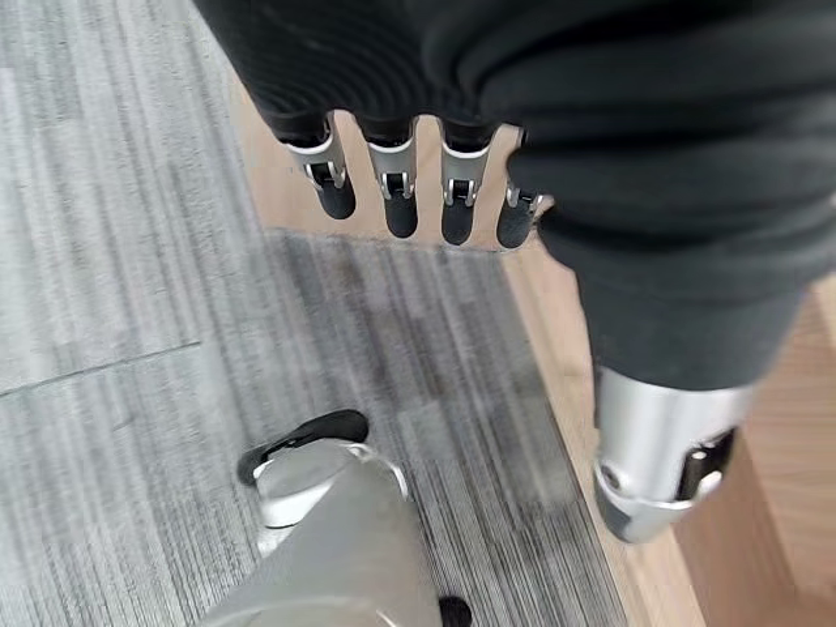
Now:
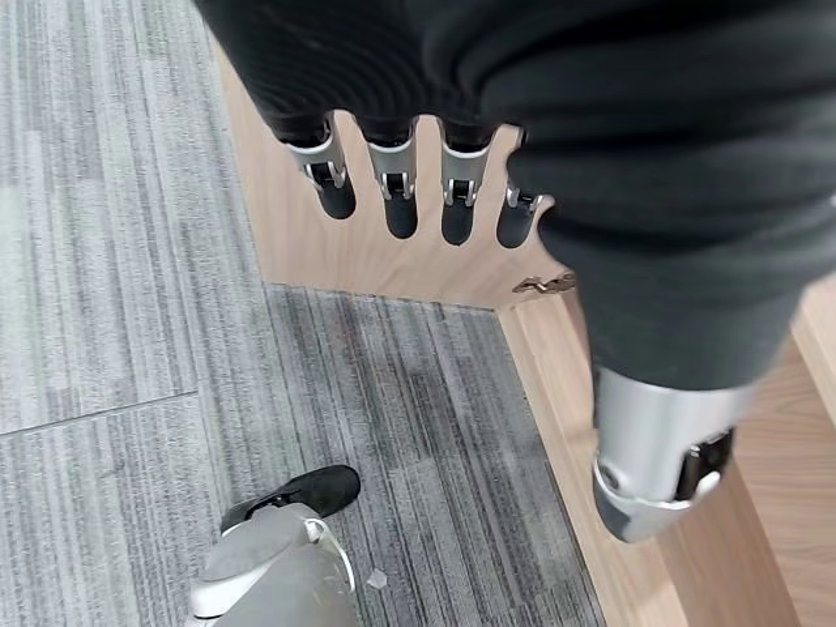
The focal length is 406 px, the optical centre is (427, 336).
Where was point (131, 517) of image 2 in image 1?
[148, 465]
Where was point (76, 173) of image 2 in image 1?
[55, 113]
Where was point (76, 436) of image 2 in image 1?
[85, 389]
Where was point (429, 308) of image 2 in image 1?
[431, 252]
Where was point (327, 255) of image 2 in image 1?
hidden
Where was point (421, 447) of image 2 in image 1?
[426, 390]
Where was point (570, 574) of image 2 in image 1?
[567, 502]
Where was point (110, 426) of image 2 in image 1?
[119, 378]
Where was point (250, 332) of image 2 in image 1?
[250, 280]
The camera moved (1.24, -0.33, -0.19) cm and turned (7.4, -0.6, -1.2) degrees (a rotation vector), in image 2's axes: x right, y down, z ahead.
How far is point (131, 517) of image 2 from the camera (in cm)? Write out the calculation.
Same point in image 1: (148, 465)
Lens distortion: small
Corrected for the turn = (148, 465) rotated by (-7.4, 0.6, 1.2) degrees = (137, 518)
Shift in x = 137 - 131 = 6 px, too small to triangulate
Depth ≈ 50.8 cm
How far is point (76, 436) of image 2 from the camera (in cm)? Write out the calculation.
Same point in image 1: (85, 389)
Lens distortion: small
Corrected for the turn = (85, 389) rotated by (-7.4, 0.6, 1.2) degrees = (82, 435)
Shift in x = 82 - 76 = 6 px, too small to triangulate
Depth ≈ 51.4 cm
